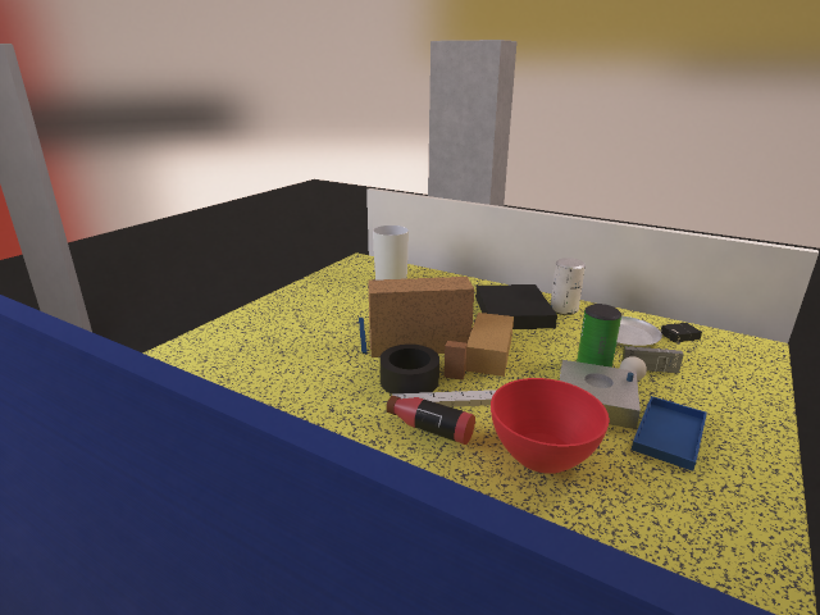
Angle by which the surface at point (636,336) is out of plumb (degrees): 90 deg
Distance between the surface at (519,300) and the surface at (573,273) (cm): 13.5 cm
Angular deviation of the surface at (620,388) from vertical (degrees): 90 deg
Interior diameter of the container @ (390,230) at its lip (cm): 8.8 cm
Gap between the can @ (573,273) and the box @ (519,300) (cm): 1.7 cm
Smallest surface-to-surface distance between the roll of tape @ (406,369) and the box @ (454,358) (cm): 1.1 cm
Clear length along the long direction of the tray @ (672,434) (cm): 13.8 cm
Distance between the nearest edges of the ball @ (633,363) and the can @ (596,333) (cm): 1.6 cm
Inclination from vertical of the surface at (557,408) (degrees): 26 deg
